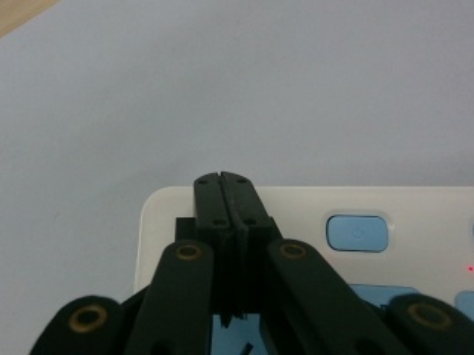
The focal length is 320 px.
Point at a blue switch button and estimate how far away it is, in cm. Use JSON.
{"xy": [356, 232], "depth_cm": 10.2}
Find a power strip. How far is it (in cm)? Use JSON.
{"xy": [439, 256], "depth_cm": 9.6}
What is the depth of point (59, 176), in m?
0.165
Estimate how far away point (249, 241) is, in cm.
7.6
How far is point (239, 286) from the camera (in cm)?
7.9
